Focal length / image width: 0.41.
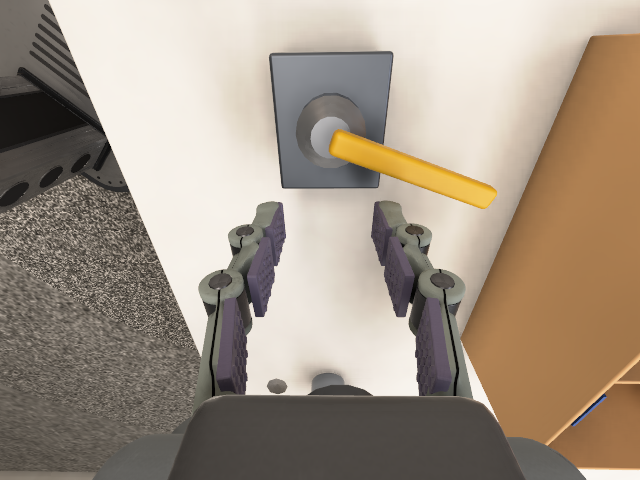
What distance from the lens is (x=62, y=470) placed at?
283.1 cm

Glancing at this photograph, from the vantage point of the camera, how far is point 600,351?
0.156m

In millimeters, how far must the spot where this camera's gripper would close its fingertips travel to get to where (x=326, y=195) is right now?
89

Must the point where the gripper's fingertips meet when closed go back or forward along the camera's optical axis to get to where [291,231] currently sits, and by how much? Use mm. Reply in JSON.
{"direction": "forward", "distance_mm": 103}

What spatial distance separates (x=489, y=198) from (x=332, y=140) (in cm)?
8.6

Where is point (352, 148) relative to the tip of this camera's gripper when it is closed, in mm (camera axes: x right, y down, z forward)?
(11, -41, -9)

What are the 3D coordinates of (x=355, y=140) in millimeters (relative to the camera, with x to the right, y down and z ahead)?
(16, -46, 129)

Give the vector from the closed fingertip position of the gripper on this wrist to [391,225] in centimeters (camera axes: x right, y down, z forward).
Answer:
(2.8, -0.5, -1.4)

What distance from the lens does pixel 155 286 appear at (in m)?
1.362

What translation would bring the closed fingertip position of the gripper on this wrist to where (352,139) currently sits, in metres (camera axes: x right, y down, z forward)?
(0.011, -0.045, -0.011)

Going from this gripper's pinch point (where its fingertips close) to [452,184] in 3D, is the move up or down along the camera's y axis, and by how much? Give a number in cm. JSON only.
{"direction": "up", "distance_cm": 2.6}

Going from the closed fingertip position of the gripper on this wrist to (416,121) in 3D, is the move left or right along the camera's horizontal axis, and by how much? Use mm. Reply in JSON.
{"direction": "right", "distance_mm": 61}

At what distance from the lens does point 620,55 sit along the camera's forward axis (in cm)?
14.6

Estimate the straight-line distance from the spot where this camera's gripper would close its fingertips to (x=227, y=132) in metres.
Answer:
0.116

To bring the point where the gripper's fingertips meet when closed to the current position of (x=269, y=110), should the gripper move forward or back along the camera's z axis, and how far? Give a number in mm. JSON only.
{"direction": "forward", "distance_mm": 48}

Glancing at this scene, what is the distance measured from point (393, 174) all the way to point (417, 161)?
0.013 m

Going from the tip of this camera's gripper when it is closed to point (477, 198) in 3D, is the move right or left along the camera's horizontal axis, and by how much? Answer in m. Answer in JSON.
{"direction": "right", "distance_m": 0.076}

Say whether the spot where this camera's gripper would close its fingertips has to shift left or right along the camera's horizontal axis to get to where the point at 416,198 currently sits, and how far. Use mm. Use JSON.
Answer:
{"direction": "right", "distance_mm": 72}

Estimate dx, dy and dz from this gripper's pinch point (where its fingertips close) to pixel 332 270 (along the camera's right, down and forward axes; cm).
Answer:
(0.7, 3.1, 12.6)
